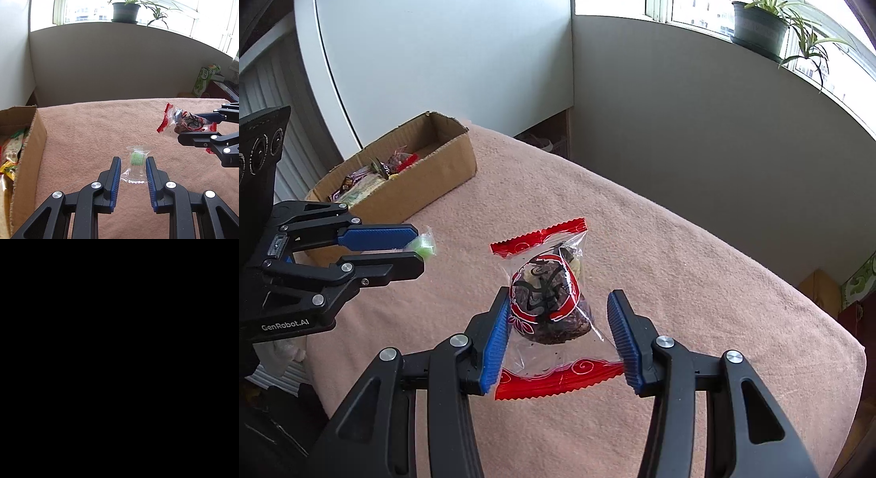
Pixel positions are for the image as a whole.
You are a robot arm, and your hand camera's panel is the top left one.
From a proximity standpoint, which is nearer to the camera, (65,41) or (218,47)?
(65,41)

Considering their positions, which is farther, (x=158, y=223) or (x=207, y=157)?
(x=207, y=157)

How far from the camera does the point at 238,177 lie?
16.2 centimetres

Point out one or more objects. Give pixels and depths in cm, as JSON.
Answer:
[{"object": "green candy", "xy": [136, 159], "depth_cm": 11.9}, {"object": "pink cloth", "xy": [85, 138], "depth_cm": 22.5}]

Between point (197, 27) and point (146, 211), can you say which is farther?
point (197, 27)

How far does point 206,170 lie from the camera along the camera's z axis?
18.4cm

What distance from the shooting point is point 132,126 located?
0.846 feet

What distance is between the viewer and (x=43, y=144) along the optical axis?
19.9cm

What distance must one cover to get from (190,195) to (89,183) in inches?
5.64

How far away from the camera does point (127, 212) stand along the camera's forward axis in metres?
0.137

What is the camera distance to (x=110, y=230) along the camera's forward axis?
0.381ft

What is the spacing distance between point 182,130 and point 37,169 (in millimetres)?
216

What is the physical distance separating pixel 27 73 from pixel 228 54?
145.1cm

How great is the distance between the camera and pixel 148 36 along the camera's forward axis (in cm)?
59.1

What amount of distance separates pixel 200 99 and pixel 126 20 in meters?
0.531

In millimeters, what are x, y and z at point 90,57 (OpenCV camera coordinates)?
(-157, -323, 613)

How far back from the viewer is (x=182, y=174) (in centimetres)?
18.2

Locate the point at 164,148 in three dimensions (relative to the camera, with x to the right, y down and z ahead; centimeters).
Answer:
(8.0, 5.2, 22.1)
